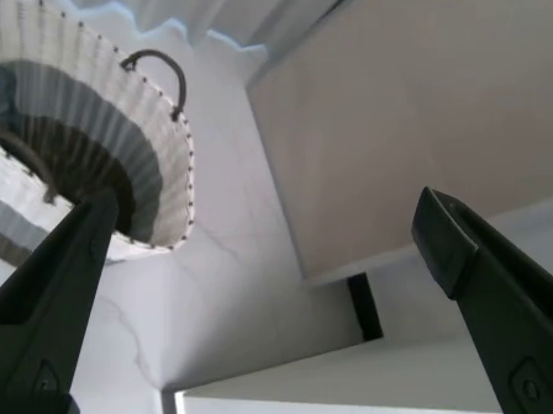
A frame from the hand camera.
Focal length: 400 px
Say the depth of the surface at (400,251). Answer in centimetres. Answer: Roughly 114.3 centimetres from the viewpoint.
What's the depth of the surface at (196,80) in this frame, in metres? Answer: The camera is 1.398 metres from the surface at (196,80).
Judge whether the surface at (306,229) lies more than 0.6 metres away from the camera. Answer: yes
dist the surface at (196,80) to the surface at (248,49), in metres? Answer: ~0.320 metres
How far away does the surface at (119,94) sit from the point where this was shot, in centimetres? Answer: It's 79.2 centimetres away.
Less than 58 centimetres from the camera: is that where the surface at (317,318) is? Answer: no
